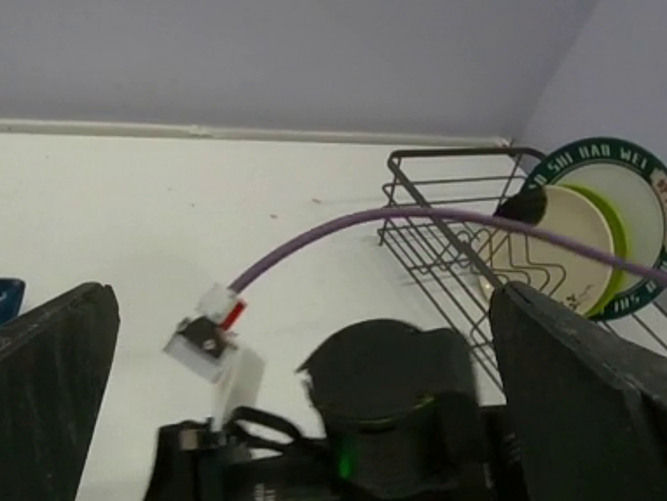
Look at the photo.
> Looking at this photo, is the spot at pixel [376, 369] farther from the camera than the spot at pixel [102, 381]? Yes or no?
Yes.
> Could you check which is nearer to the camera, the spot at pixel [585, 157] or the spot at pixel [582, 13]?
The spot at pixel [585, 157].
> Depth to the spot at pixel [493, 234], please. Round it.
75 cm.
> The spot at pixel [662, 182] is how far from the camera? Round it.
69 cm.
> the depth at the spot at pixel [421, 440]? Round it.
27 cm.
